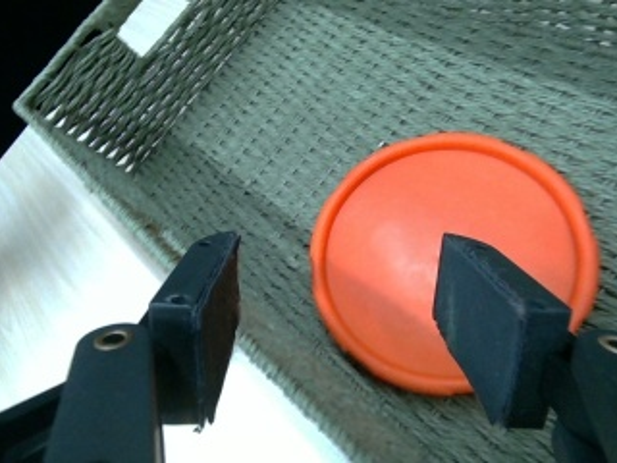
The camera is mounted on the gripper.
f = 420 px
Which one is less deep in the scene, the spot at pixel (490,230) or the spot at pixel (321,317)? Tell me briefly.
The spot at pixel (490,230).

How far does the camera sit from the plate at pixel (400,244), in inches? Tell me briefly.
Somewhere near 9.7 in.

How much more distant from the viewpoint is the spot at pixel (290,134) than the spot at pixel (583,83), in inches? Tell me briefly.
Roughly 2.9 in.

Identify the one closer to the camera: the spot at pixel (49,242) or the spot at pixel (525,257). Tell me briefly.
The spot at pixel (525,257) is in front.

Say the depth of the spot at pixel (548,39). Give it in inches. Tell me briefly.
I'd estimate 10.8 in.

